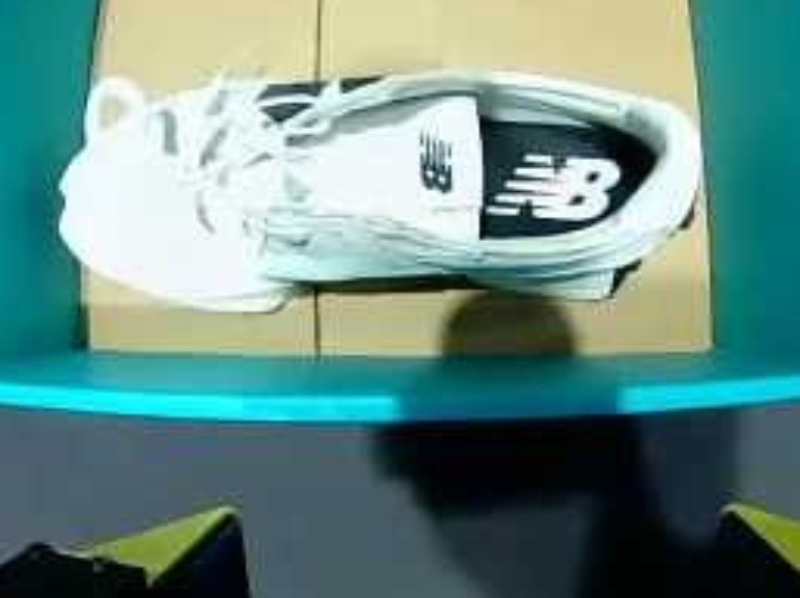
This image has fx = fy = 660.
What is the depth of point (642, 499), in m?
0.35
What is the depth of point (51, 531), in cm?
32.5
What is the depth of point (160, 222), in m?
0.26
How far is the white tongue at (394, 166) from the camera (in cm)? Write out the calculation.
Physical size ≈ 6.7 cm
Endpoints: (303, 166), (480, 166)
Size in pixels = 480 - 303 = 177 px
Distance from the camera = focal length × physical size / size in pixels = 660 × 6.7 / 177 = 25.0 cm
